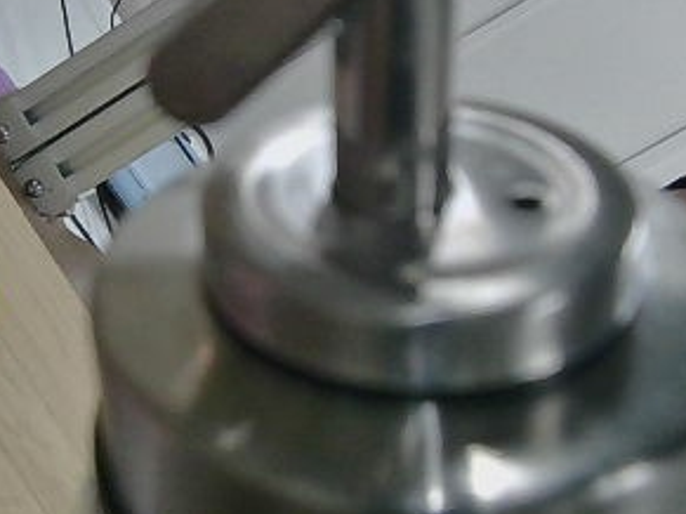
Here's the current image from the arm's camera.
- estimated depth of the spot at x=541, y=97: 244.0 cm
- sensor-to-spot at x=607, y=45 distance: 239.7 cm
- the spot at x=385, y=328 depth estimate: 15.3 cm
